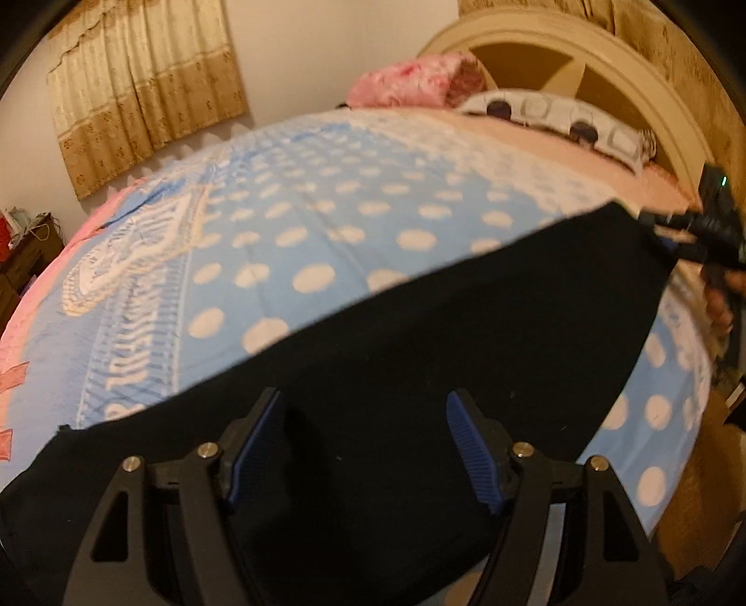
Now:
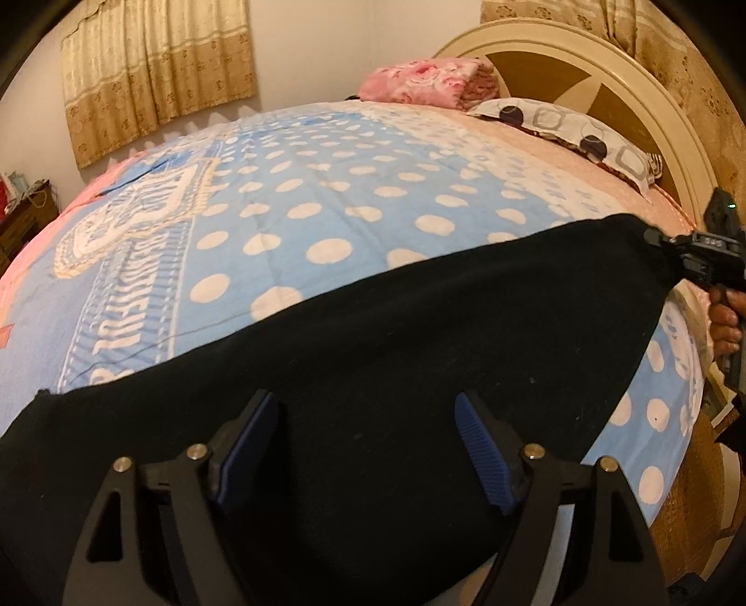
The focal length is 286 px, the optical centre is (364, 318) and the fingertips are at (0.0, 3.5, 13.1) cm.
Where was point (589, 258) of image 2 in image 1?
[577, 257]
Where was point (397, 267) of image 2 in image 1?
[378, 290]
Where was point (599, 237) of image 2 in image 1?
[589, 231]
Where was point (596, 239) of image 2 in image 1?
[586, 234]
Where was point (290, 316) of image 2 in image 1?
[280, 345]
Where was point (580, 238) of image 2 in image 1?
[569, 235]
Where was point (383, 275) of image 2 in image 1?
[363, 299]
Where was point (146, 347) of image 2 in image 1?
[154, 383]
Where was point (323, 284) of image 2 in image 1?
[308, 312]
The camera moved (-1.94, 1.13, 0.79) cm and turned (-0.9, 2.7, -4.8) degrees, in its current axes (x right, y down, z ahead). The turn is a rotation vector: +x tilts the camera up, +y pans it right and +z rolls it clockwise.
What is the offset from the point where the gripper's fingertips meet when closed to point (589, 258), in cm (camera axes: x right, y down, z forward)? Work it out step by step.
Match in image 1: (577, 257)
Lens distortion: too large to triangulate
Estimated depth ≈ 17.2 cm
Right of the camera ≈ 18.0 cm
Down from the camera ≈ -4.8 cm
From the fingertips = (right, down, depth) − fingertips = (18.0, -4.8, 17.2) − (0.0, 3.5, 13.1) = (18.0, -8.3, 4.1) cm
Between the fingers? no
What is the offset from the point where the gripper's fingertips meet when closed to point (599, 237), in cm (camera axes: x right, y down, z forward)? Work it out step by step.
Match in image 1: (589, 231)
Lens distortion: too large to triangulate
Estimated depth ≈ 19.0 cm
Right of the camera ≈ 21.8 cm
Down from the camera ≈ -7.5 cm
From the fingertips = (right, down, depth) − fingertips = (21.8, -7.5, 19.0) − (0.0, 3.5, 13.1) = (21.8, -11.0, 5.9) cm
Between the fingers? no
